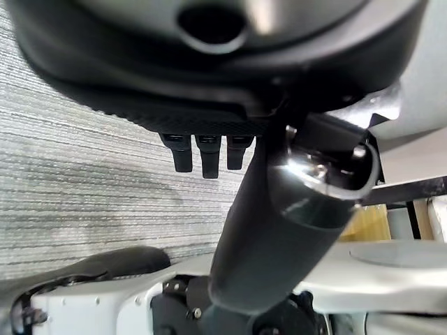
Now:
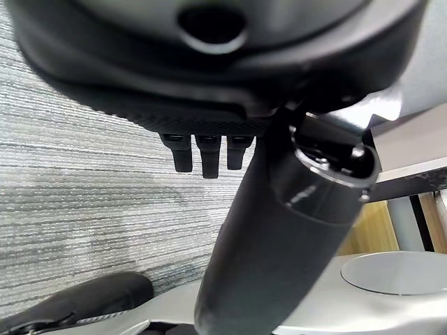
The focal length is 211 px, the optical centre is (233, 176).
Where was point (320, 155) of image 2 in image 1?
on the gripper
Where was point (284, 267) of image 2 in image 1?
on the gripper
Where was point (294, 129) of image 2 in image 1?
on the gripper
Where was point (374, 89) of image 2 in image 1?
on the gripper
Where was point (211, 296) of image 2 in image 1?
on the gripper
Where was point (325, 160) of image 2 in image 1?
on the gripper
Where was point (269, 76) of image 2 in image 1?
on the gripper
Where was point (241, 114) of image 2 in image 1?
on the gripper
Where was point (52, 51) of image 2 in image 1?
on the gripper
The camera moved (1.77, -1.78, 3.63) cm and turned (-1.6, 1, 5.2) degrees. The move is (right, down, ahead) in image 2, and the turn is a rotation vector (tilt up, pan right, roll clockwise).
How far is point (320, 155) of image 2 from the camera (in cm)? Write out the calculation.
In image 1: it moves with the camera, so can't triangulate
Depth: about 6.2 cm
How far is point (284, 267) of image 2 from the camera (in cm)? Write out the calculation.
In image 1: it moves with the camera, so can't triangulate
Depth: about 6.8 cm
